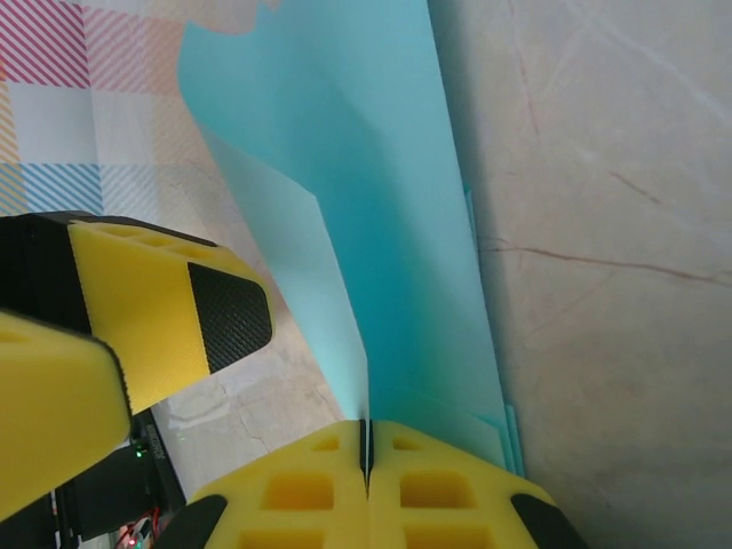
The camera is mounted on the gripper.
[INFO] claw tip to the creased turquoise paper plane at (318,108) distance (centimeters): 7.7
